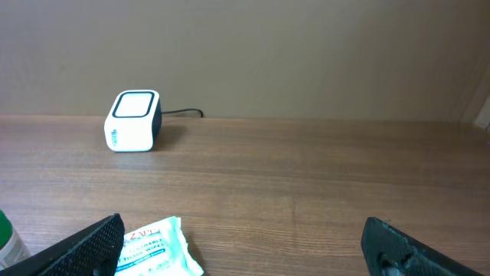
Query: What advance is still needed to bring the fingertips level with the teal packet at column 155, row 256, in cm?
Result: Looks like 10.2 cm.
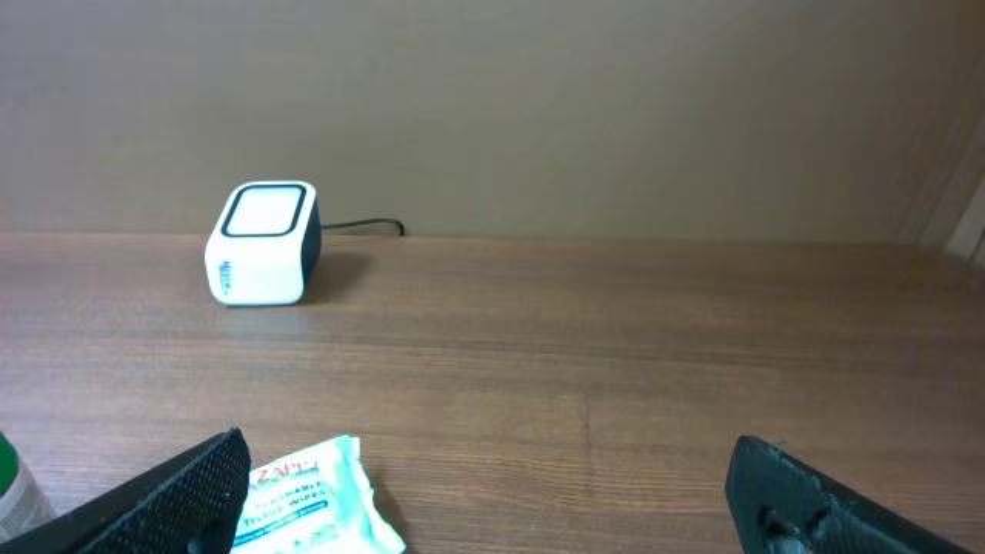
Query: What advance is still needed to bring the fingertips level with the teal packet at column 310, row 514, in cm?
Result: Looks like 10.2 cm.
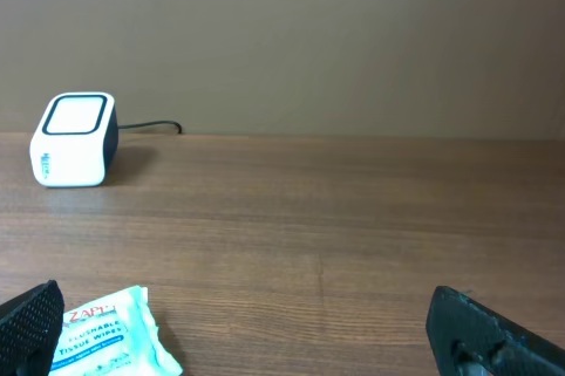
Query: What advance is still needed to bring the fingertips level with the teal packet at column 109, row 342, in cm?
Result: Looks like 10.5 cm.
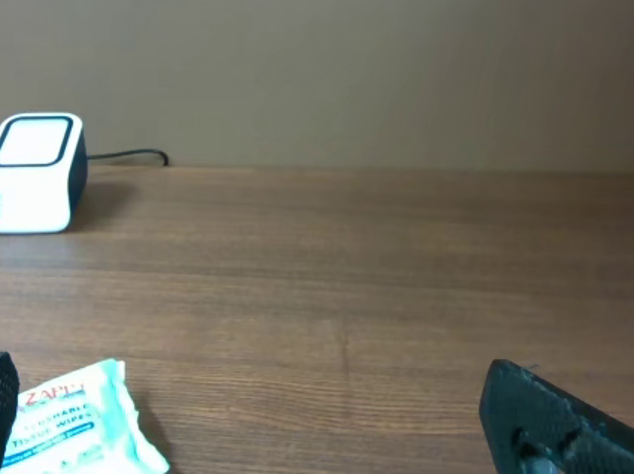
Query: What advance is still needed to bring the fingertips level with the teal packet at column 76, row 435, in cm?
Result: Looks like 10.2 cm.
